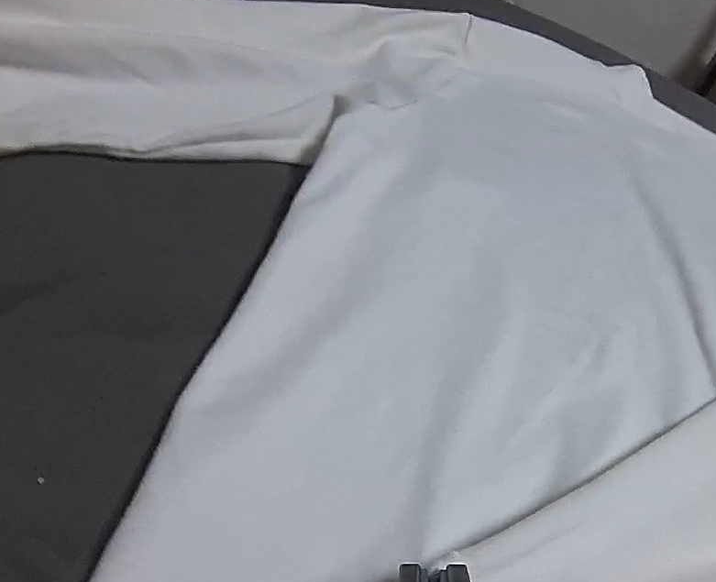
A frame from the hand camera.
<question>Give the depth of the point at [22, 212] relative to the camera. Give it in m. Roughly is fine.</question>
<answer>approx. 0.22 m</answer>
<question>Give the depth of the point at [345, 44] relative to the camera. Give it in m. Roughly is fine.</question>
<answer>approx. 0.35 m</answer>
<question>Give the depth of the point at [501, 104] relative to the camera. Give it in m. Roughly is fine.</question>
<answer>approx. 0.35 m</answer>
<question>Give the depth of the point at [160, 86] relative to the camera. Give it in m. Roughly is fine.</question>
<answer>approx. 0.30 m</answer>
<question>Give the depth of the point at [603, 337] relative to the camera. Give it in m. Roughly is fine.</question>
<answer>approx. 0.24 m</answer>
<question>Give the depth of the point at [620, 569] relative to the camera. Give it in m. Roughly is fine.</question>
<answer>approx. 0.17 m</answer>
